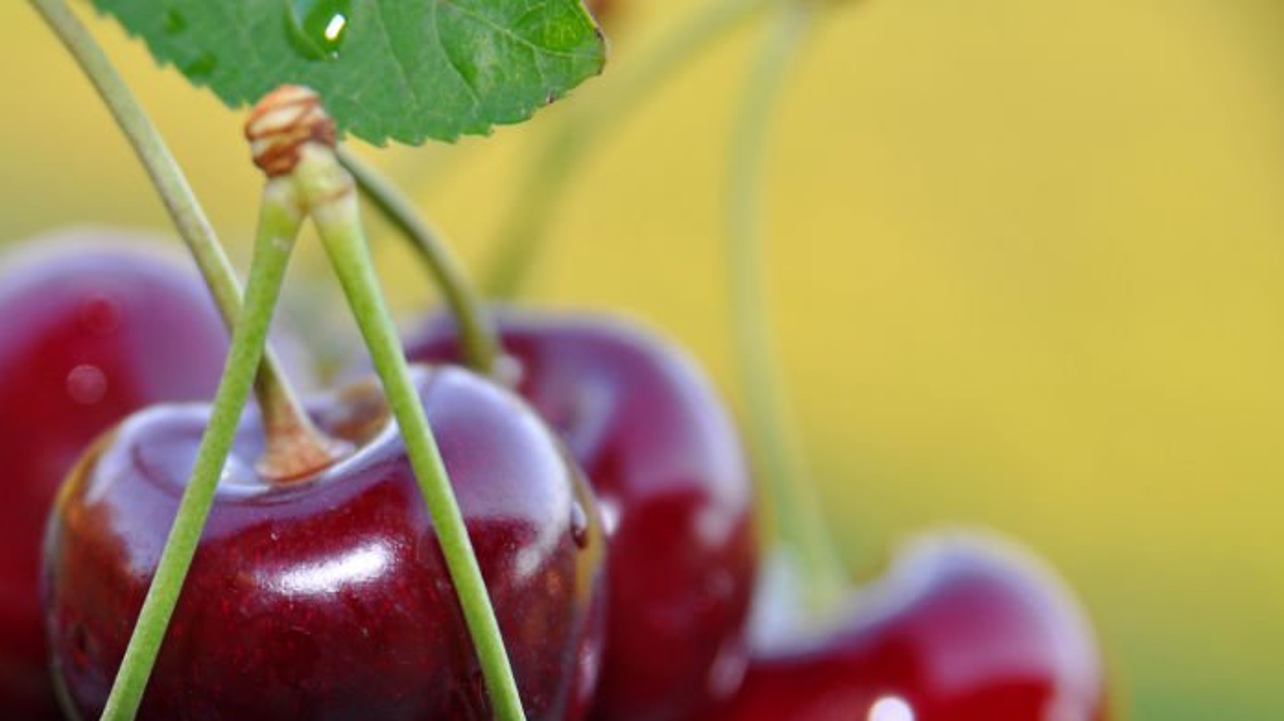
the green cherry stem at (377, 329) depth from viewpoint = 0.13m
